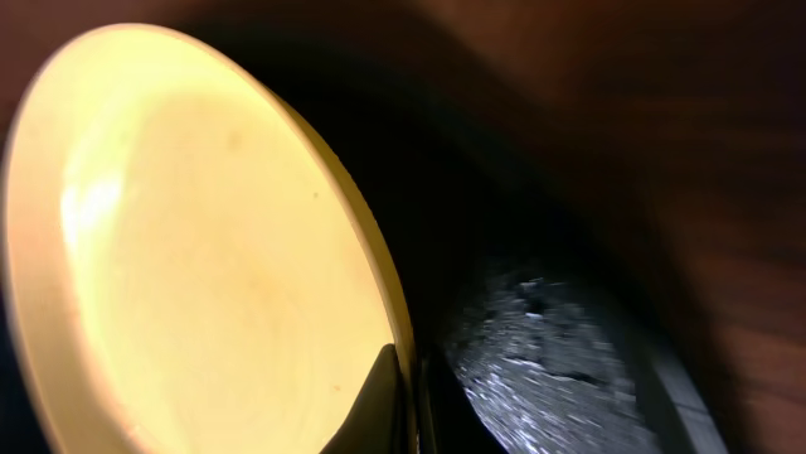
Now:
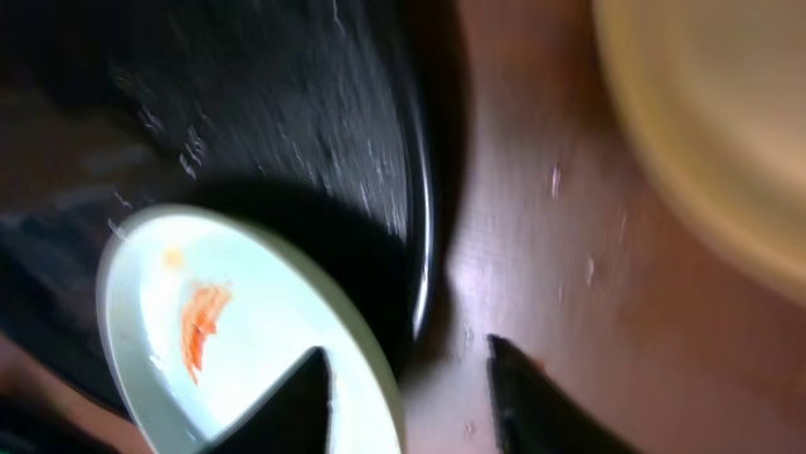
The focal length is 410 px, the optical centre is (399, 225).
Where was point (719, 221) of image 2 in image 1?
out of view
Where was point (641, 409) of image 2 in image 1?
out of view
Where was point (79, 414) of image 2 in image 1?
out of view
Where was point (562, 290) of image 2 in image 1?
out of view
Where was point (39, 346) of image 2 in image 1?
out of view
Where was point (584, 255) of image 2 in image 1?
out of view
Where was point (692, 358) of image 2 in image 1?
out of view
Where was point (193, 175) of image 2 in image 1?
out of view
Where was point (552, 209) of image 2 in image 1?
out of view
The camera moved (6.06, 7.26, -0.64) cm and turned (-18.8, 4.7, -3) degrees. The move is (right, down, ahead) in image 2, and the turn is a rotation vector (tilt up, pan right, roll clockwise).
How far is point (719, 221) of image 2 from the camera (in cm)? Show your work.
Match in image 1: out of view, so can't triangulate
Depth ≈ 12.4 cm
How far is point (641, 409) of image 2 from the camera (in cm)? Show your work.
Match in image 1: out of view, so can't triangulate
Depth ≈ 16.0 cm
